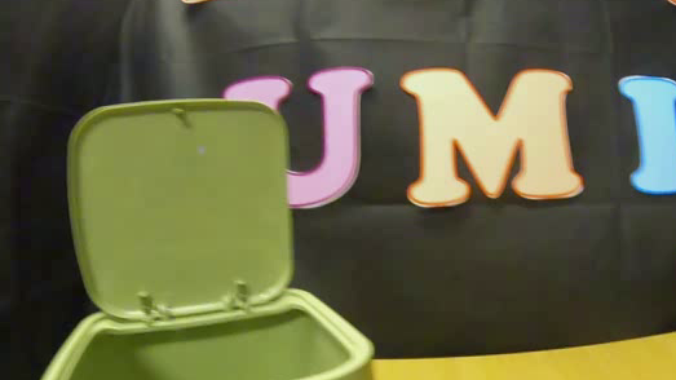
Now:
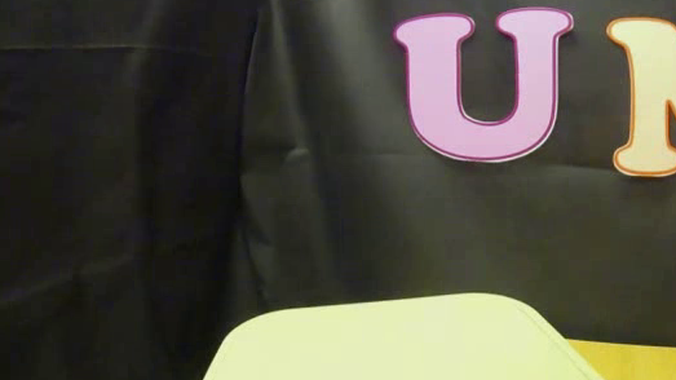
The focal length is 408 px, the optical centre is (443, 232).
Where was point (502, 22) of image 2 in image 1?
[313, 82]
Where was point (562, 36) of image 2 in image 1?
[363, 92]
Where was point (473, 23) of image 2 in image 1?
[290, 85]
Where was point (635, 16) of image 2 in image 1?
[427, 68]
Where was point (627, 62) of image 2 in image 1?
[418, 110]
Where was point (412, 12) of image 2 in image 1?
[240, 75]
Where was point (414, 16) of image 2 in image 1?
[241, 79]
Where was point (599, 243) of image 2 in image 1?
[405, 269]
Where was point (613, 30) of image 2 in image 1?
[406, 82]
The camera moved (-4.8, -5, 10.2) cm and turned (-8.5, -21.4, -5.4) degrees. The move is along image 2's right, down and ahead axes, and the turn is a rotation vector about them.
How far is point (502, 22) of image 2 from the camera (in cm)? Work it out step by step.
Match in image 1: (313, 82)
Lens distortion: too large to triangulate
Depth by eye ≈ 59.0 cm
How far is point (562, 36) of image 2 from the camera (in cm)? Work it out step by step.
Match in image 1: (363, 92)
Lens distortion: too large to triangulate
Depth by eye ≈ 56.8 cm
